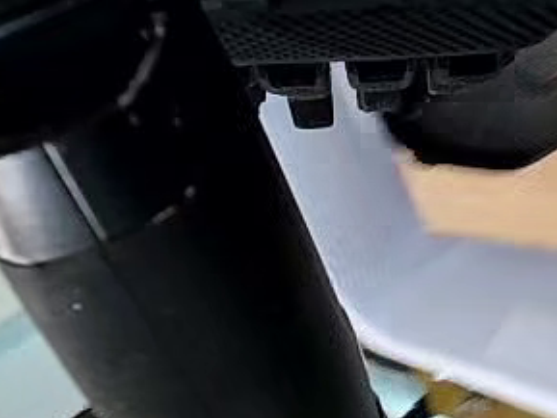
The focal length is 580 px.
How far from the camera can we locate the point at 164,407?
0.062 m

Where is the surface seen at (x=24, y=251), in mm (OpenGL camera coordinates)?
(-23, -4, -55)

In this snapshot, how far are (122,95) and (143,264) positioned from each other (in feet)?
0.049

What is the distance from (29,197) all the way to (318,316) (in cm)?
3.3

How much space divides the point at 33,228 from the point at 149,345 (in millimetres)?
15

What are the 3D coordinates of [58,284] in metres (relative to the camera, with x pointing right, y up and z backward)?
(-0.020, -0.007, -0.055)

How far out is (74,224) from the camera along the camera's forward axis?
0.174 ft

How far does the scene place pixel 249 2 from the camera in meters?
0.066

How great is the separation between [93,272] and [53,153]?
0.011 metres

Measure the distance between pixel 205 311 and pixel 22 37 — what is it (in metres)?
0.029

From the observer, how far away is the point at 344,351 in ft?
0.234

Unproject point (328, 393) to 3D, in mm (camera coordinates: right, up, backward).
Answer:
(6, -22, -68)

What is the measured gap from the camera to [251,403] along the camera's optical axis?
0.064m

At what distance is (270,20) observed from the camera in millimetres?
72

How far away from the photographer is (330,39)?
78 mm

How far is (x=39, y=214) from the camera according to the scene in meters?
0.053

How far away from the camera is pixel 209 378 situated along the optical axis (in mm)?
61
